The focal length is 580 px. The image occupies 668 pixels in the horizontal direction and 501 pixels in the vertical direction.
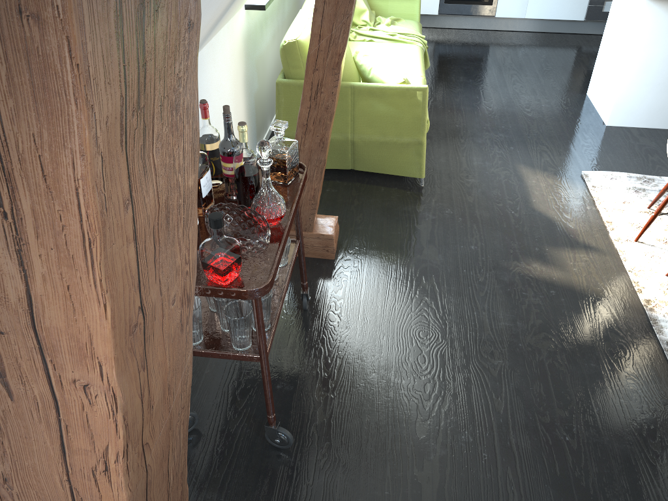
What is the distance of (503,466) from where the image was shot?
6.48 ft

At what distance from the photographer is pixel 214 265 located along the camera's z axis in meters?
1.58

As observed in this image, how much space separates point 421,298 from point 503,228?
0.77 m

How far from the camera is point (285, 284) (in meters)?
2.10

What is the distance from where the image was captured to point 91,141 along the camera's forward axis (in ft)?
0.76

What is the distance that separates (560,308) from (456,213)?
852mm

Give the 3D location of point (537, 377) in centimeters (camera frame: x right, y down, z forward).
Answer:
(80, 50, 229)

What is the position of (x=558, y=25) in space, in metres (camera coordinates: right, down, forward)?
(2.34, -2.34, 6.02)

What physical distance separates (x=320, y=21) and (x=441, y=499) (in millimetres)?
1770

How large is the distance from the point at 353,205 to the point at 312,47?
1.17 meters

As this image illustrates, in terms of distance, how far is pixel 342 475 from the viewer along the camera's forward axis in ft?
6.37

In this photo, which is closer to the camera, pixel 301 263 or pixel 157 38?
pixel 157 38

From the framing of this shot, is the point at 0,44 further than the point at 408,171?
No

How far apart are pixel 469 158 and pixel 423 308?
5.04 feet

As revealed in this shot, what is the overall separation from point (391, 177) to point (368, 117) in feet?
1.48

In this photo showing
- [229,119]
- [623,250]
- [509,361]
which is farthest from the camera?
[623,250]

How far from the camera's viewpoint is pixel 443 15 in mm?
6095

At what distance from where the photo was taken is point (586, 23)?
5975 millimetres

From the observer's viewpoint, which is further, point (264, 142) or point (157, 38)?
point (264, 142)

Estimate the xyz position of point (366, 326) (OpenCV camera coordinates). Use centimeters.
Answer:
(14, 33, 251)

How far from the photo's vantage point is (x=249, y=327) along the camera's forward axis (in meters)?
1.80

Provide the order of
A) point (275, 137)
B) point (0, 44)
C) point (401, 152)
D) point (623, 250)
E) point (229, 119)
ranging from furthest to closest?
1. point (401, 152)
2. point (623, 250)
3. point (275, 137)
4. point (229, 119)
5. point (0, 44)

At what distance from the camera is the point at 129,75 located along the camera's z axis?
10.1 inches
